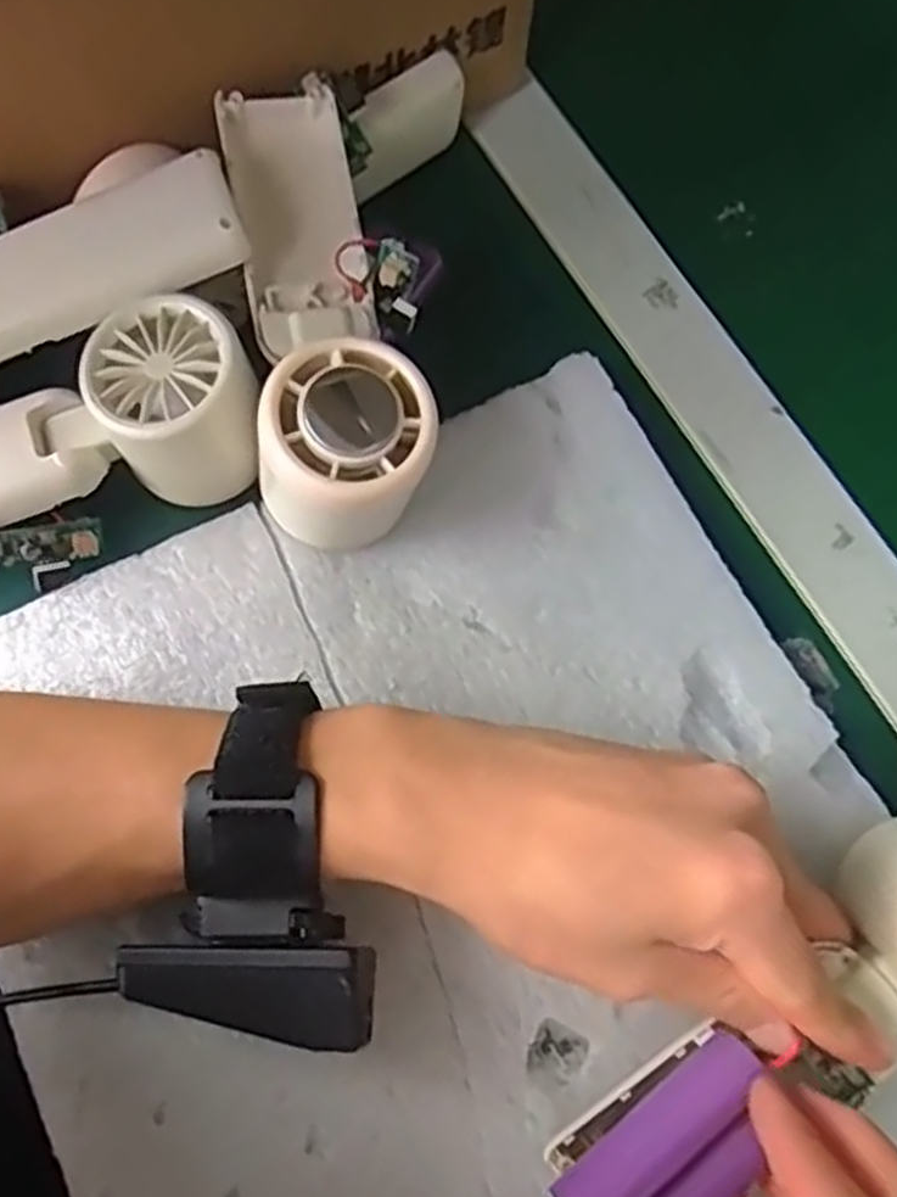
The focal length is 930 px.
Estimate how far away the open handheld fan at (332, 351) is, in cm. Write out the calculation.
Edges: (309, 89), (364, 547)
Real size ≈ 16.3 cm
Size in pixels = √((364 − 309)² + (547 − 89)²) = 461 px
Distance = focal length × real size ÷ size in pixels = 930 × 16.3 ÷ 461 = 32.9 cm
